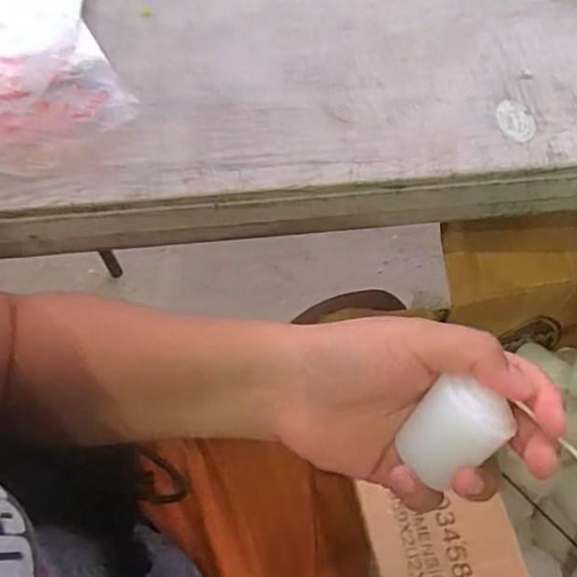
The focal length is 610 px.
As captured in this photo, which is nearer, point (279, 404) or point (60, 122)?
point (279, 404)

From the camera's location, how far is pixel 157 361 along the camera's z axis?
317mm

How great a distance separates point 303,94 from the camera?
0.439m

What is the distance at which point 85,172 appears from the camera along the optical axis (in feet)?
1.350

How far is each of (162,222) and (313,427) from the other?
7.85 inches

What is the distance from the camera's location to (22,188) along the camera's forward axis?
0.409 metres

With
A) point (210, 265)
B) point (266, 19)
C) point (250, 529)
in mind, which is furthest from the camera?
point (210, 265)

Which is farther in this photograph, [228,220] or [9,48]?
[9,48]

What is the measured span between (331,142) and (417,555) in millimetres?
269

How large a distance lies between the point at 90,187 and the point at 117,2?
21.1cm

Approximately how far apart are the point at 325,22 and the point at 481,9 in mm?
135

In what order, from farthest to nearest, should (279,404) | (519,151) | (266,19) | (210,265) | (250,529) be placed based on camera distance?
1. (210,265)
2. (266,19)
3. (250,529)
4. (519,151)
5. (279,404)

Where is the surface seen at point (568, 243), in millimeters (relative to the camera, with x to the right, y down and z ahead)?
(237, -38, 492)

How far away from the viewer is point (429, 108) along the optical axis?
0.428m

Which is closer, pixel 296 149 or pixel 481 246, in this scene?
pixel 296 149

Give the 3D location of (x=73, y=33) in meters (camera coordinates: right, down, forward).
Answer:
(-0.161, -0.194, 0.474)

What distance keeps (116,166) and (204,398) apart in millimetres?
189

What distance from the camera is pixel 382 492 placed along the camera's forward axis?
0.378m

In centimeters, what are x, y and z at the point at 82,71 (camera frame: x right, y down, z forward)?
(-14.2, -15.1, 43.4)

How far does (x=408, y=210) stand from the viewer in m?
0.412

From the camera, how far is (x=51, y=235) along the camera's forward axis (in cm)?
41.6

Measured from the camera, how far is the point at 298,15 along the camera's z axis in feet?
1.612

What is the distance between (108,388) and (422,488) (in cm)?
17.2
